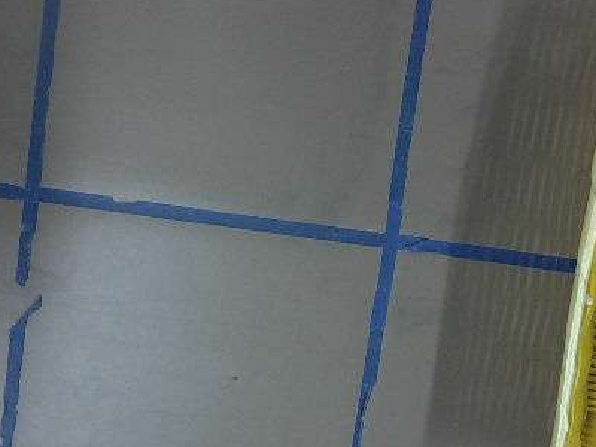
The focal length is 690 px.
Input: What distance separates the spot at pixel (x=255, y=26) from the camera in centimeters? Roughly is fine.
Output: roughly 46 centimeters
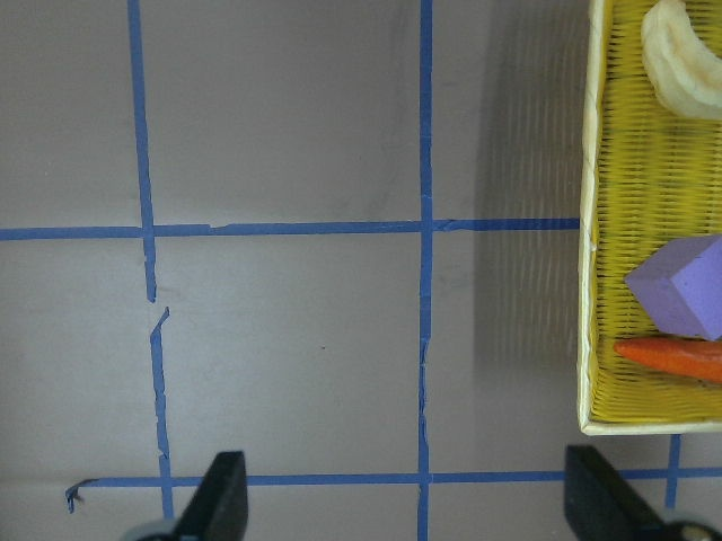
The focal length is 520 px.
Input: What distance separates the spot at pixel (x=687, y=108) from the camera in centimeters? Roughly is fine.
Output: roughly 40 centimeters
